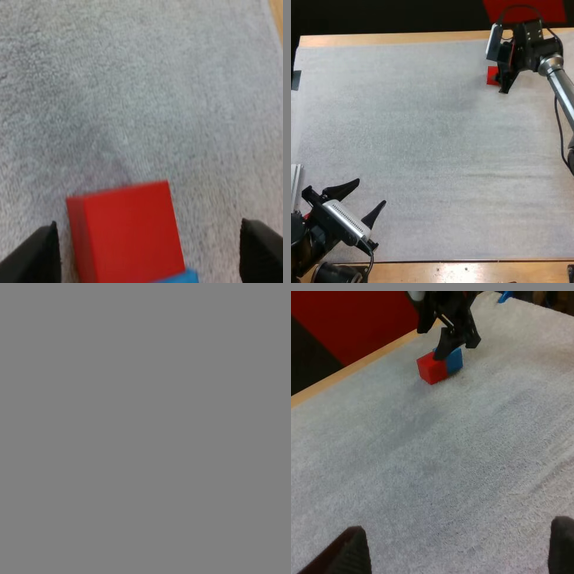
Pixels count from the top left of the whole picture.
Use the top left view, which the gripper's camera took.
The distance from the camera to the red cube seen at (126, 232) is 143 mm.
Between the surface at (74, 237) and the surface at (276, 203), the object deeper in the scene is the surface at (276, 203).
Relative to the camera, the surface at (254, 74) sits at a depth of 224 mm.
